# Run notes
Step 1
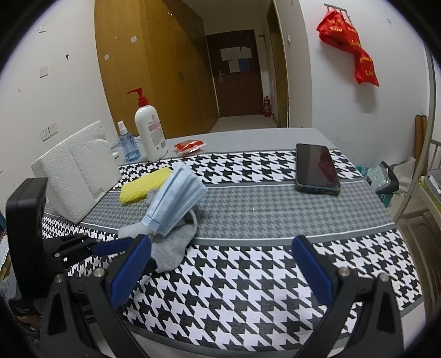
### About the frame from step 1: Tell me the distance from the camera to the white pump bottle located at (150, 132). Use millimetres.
374 millimeters

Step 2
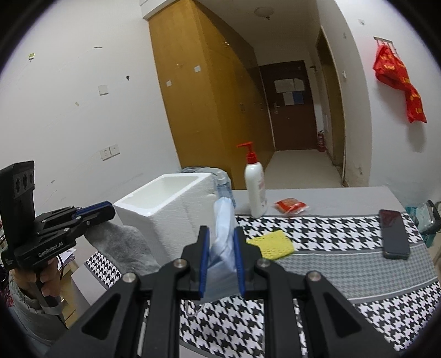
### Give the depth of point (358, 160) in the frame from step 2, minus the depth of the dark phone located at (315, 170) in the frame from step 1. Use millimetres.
928 millimeters

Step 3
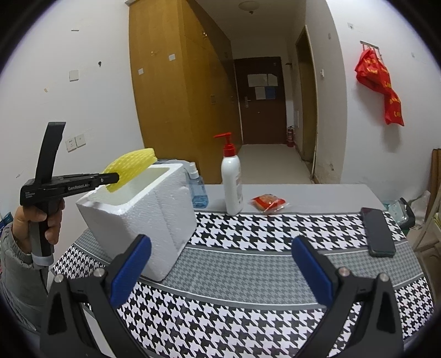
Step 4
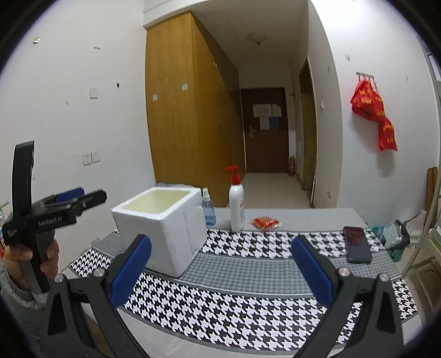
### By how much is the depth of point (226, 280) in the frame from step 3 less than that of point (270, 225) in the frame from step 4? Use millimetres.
234 millimeters

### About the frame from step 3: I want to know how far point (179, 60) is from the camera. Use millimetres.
1100 millimeters

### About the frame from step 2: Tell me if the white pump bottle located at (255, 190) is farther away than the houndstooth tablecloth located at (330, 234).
Yes

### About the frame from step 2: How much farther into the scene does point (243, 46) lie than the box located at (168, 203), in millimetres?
1913 millimeters

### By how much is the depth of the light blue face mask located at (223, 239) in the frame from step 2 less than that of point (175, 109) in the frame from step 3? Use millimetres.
1234 millimeters

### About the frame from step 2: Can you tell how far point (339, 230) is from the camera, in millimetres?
312 millimeters

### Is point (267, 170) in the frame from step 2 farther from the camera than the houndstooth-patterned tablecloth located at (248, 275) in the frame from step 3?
Yes

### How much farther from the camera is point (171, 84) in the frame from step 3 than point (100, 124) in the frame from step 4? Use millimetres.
184 millimeters

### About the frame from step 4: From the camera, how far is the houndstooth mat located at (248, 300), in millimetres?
273 millimeters

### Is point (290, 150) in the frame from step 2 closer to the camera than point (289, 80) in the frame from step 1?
No

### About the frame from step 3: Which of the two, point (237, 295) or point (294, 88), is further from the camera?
Point (294, 88)

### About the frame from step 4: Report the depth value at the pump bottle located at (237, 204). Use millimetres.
484 millimeters

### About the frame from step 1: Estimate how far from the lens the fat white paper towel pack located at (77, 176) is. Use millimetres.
248 millimeters

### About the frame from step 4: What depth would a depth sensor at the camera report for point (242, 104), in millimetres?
3589 millimeters

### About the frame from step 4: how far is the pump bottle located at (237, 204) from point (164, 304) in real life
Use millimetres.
329 millimeters

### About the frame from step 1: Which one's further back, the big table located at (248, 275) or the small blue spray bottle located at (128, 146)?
The small blue spray bottle

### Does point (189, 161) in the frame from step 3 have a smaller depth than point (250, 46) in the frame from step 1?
Yes

